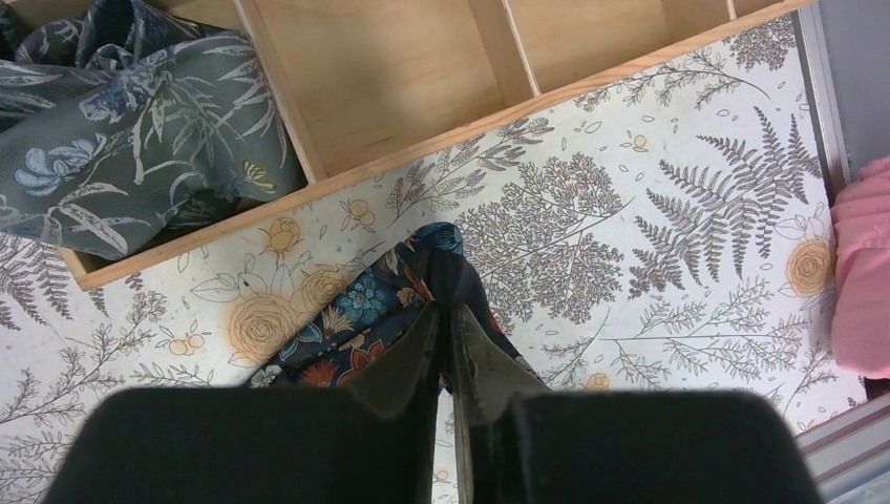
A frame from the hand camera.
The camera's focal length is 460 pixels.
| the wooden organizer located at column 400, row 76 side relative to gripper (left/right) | left |
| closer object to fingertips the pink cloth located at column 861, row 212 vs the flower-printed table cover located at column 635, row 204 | flower-printed table cover |
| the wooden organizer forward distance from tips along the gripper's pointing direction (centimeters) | 15 |
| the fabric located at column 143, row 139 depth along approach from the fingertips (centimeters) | 7 |
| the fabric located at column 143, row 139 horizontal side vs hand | left |
